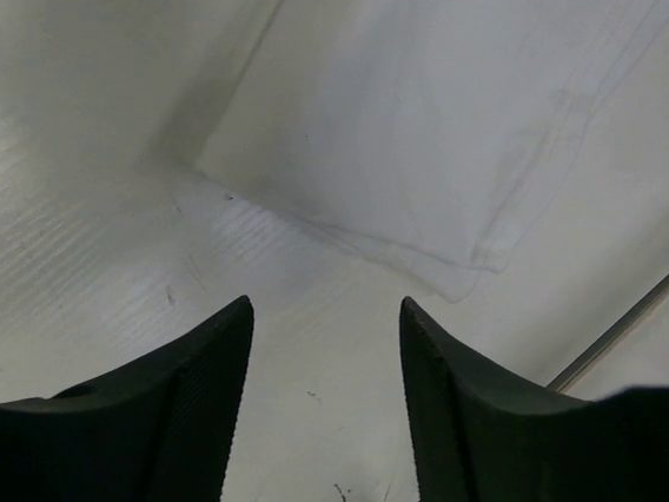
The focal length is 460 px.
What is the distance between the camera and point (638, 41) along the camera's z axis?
25.4 cm

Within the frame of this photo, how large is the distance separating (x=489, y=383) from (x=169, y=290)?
0.498ft

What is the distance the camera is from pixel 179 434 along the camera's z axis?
0.264ft

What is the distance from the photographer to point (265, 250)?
0.683 ft

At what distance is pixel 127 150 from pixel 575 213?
262 mm

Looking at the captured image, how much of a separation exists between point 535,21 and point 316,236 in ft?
0.47

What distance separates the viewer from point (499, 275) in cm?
28.6

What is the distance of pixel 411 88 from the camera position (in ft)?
0.65

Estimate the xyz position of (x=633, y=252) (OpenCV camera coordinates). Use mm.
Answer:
(226, 1, 344)

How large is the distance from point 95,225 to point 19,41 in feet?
0.21

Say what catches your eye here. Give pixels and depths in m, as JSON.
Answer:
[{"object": "clothing", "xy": [436, 118], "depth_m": 0.210}]

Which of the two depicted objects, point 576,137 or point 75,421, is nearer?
point 75,421

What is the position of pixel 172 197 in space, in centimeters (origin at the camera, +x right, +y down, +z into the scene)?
(-6.3, -2.1, 18.1)

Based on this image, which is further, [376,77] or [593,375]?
[593,375]

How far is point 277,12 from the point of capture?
17.0cm

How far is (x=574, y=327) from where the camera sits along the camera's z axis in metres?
0.35

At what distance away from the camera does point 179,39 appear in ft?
0.53

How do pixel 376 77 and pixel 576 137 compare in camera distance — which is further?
pixel 576 137
